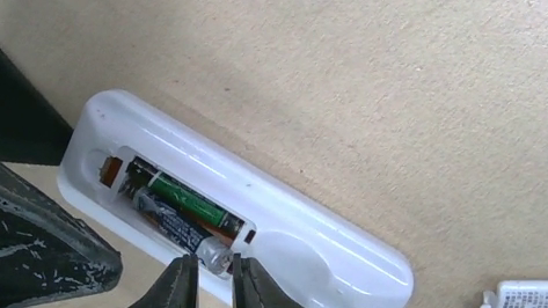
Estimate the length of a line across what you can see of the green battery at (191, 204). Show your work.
Actual span ≈ 4.5 cm
Endpoints: (129, 167), (238, 232)
Apparent span = √((238 - 129)² + (232 - 167)²) = 127 px
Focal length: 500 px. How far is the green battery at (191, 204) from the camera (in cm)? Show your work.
Depth = focal length × actual span / apparent span = 500 × 4.5 / 127 = 17.7 cm
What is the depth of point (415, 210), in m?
0.175
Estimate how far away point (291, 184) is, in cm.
18.6
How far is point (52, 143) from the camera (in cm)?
19.5
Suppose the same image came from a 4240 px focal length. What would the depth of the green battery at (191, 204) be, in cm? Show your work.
Depth = focal length × actual span / apparent span = 4240 × 4.5 / 127 = 150.2 cm
